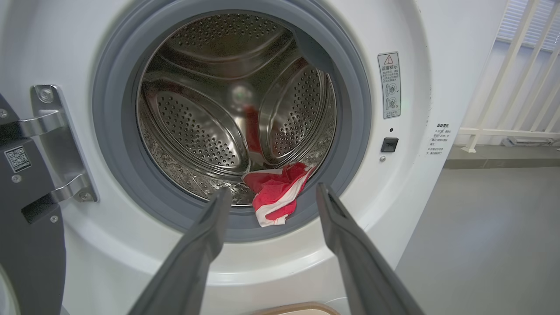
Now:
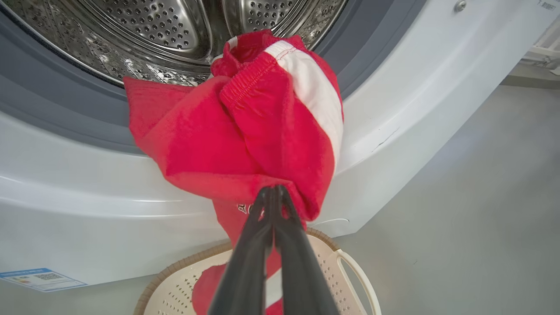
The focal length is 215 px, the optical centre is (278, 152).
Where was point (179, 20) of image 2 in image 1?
[229, 149]
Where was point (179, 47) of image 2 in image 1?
[227, 165]
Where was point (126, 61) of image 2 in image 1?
[194, 177]
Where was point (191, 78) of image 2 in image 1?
[234, 185]
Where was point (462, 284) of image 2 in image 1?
out of view
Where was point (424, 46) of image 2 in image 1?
[370, 177]
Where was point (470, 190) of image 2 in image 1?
[491, 279]
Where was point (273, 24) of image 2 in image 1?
[290, 149]
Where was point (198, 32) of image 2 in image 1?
[241, 155]
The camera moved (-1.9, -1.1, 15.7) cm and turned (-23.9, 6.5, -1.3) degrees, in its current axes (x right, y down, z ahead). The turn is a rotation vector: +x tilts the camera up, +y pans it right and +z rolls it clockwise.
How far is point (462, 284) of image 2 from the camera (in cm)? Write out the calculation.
Same point in image 1: out of view, so can't triangulate
Estimated depth ≈ 44.7 cm
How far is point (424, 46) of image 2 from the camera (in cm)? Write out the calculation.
Same point in image 1: (370, 177)
Lens distortion: small
With the camera's turn undone = (370, 177) rotated by (23.9, -6.5, 1.3) degrees = (345, 88)
Shift in x = 345 - 424 = -79 px
Pixels from centre = 345 - 278 = 67 px
Depth = (focal length × move right - pixels from centre × move ahead) / shift = (215 × (-1.9) - 67 × 15.7) / (-79) = (-408.5 - 1051.9) / (-79) = -1460.4 / (-79) = 18.5 cm
